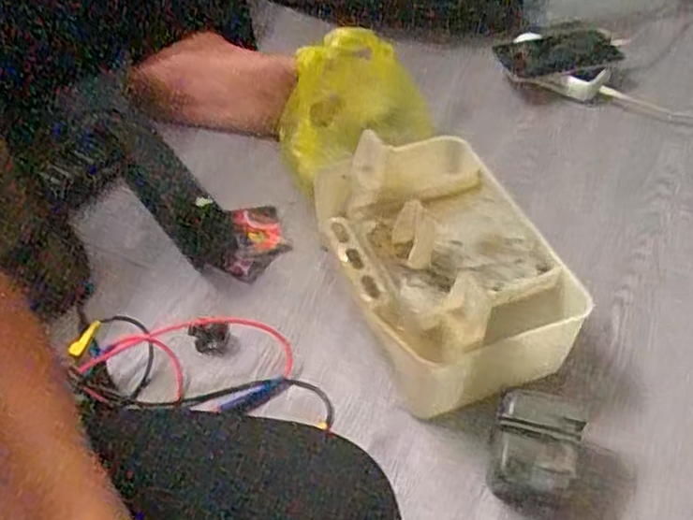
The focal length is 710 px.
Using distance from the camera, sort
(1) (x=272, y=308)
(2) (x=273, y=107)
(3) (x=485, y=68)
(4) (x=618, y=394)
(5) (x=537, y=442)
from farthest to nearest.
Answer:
1. (3) (x=485, y=68)
2. (2) (x=273, y=107)
3. (1) (x=272, y=308)
4. (4) (x=618, y=394)
5. (5) (x=537, y=442)

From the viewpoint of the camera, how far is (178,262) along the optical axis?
711 millimetres

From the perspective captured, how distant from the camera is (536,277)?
1.959ft

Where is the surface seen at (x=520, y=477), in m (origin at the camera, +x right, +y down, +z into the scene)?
(0.125, 0.156, 0.507)

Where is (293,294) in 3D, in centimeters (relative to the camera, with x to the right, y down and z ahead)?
(-5.1, 3.3, 68.4)

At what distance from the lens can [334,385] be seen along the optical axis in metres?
0.60

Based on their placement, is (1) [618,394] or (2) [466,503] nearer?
(2) [466,503]

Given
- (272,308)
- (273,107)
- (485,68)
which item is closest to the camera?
(272,308)

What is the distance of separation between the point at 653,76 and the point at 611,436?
2.124ft

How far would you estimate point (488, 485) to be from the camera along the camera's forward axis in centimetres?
54.2

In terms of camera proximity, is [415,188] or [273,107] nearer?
[415,188]

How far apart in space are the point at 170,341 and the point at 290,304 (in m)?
0.12

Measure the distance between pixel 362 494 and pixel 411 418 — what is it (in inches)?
6.50

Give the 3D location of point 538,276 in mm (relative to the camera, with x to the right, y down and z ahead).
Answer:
(163, 14, 598)

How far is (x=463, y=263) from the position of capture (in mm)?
616

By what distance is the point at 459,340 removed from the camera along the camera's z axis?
54.0 cm

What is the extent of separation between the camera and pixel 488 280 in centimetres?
60.3

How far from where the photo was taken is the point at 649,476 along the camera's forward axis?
0.56 metres

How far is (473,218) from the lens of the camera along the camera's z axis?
2.129 feet

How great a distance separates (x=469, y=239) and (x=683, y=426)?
9.29 inches

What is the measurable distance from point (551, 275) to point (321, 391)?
21.7cm

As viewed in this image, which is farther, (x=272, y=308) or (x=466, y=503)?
(x=272, y=308)

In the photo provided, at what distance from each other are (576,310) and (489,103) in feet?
1.64
